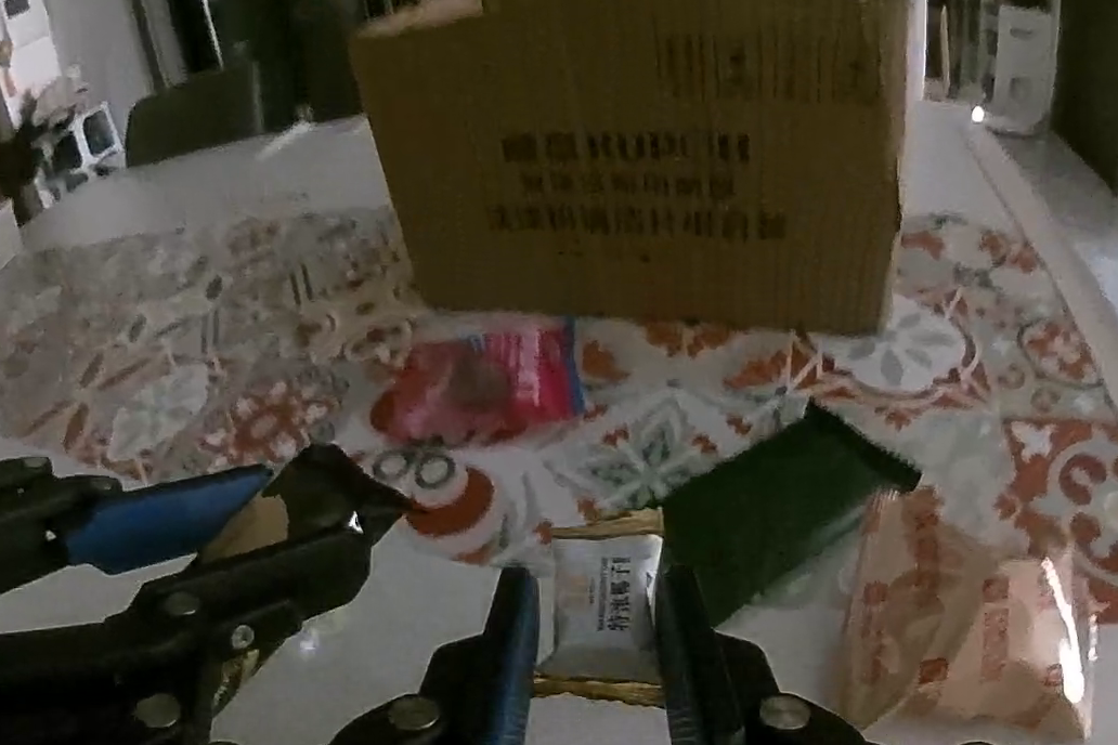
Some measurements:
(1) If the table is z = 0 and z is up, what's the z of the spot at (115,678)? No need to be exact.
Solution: Roughly 104 millimetres.
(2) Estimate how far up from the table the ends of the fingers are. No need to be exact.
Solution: Roughly 61 millimetres.
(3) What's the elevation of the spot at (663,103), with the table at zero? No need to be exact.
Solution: Roughly 105 millimetres.
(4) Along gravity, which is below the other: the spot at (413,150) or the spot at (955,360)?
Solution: The spot at (955,360).
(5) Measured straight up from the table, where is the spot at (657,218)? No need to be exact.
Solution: Roughly 54 millimetres.
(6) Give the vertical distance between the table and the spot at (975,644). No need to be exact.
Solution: Roughly 34 millimetres.
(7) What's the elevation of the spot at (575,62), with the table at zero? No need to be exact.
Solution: Roughly 123 millimetres.
